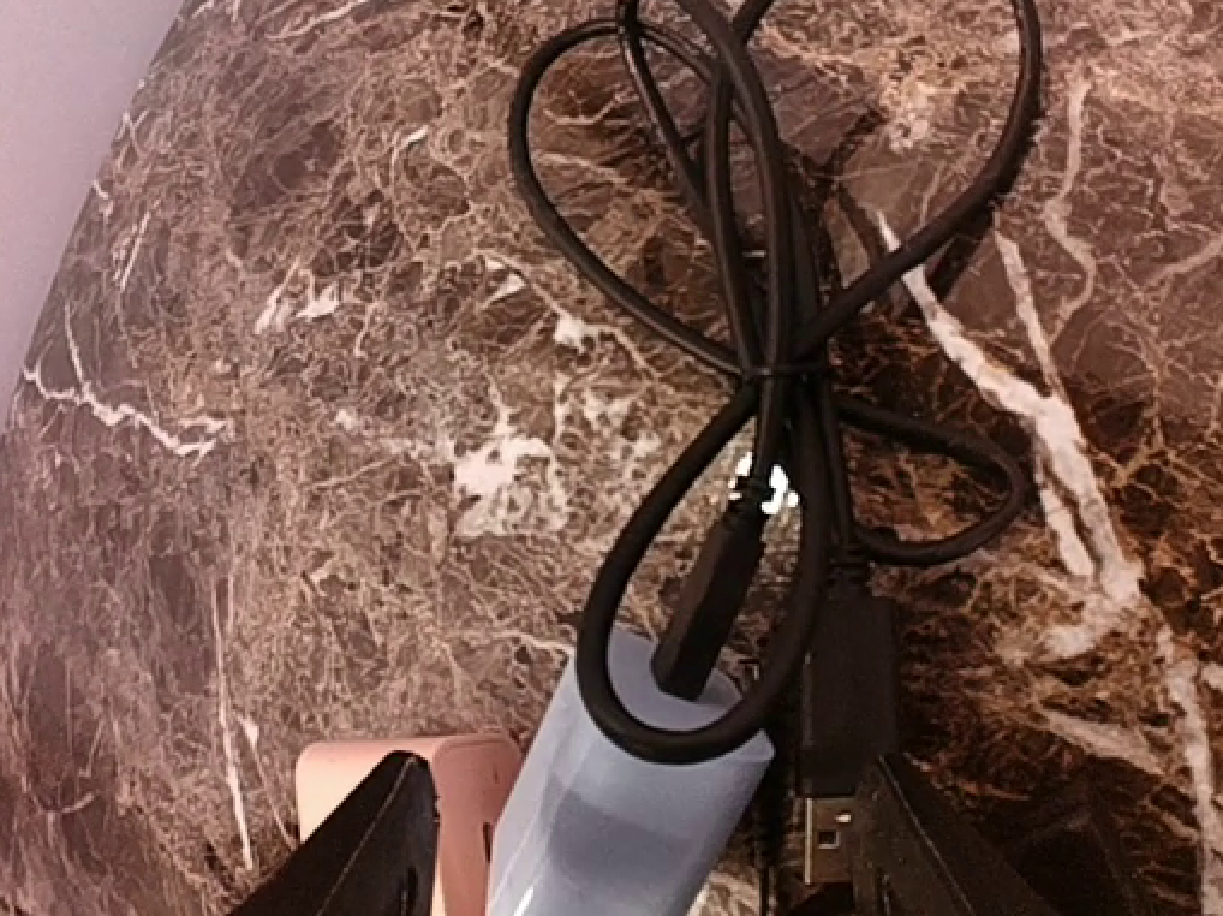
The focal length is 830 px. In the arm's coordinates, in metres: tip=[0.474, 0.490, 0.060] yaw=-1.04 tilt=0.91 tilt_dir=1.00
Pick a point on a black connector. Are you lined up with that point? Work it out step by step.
Black connector: at (851, 696)
Going straight down, the gripper lands at: (657, 796)
Offset right in the picture: about 0.021 m
Offset up in the picture: about 0.012 m
Picture right, in the arm's axes = (cos(yaw), sin(yaw)) = (cos(-1.04), sin(-1.04)) = (0.506, -0.862)
Picture up, in the arm's axes = (-sin(yaw), cos(yaw)) = (0.862, 0.506)
Move = offset right * picture right + offset up * picture up = 0.021 * (0.506, -0.862) + 0.012 * (0.862, 0.506) = (0.021, -0.012) m
Goal = tip + move = (0.474, 0.490) + (0.021, -0.012) = (0.495, 0.478) m
Distance to move = sqrt(0.021^2 + (-0.012)^2) = 0.024 m
Lined up (within 0.02 m)? 0.024 >= 0.02, so no
